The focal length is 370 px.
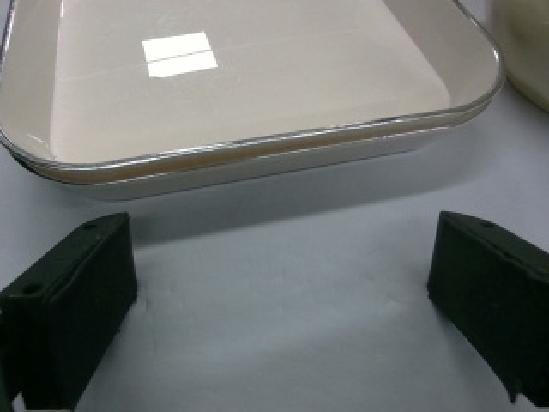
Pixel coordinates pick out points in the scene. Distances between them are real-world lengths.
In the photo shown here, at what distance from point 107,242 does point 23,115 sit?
6.2cm

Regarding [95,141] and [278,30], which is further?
[278,30]

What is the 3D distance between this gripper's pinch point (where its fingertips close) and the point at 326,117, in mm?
46

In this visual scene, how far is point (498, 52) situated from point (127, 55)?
0.132 meters

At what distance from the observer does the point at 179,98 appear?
13.3 centimetres

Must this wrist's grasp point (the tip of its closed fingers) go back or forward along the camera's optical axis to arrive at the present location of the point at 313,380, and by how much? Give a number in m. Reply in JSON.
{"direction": "back", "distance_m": 0.023}

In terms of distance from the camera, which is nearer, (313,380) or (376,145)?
(313,380)

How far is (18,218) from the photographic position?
0.351 feet

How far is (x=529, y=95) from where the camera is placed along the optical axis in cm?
14.8

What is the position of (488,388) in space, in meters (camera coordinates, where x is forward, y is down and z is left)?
(0.093, 0.045, -0.052)

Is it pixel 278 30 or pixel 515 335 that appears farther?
pixel 278 30

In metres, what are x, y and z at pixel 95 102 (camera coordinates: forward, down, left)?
(0.129, -0.037, 0.064)

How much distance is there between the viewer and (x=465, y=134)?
139 mm

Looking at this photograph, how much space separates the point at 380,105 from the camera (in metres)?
0.139

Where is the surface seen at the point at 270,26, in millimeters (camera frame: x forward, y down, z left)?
(160, -77, 2)

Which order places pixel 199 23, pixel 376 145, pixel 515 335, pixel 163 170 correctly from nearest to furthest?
pixel 515 335, pixel 163 170, pixel 376 145, pixel 199 23

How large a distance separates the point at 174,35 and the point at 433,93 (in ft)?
0.347

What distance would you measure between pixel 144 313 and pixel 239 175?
1.80 inches

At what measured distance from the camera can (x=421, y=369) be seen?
0.094m

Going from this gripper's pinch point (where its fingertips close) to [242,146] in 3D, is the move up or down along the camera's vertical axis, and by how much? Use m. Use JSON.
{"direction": "up", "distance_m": 0.022}

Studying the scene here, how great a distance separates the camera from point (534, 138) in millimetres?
140

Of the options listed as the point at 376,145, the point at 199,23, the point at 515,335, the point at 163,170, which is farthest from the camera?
the point at 199,23

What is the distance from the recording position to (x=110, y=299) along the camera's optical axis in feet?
0.238

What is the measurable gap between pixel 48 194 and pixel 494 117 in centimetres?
16.0

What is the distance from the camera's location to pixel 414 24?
158 mm

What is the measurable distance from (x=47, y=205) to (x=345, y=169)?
95 mm

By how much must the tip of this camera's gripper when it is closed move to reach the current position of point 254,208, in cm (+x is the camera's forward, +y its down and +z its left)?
(0.1, -0.7, 0.9)
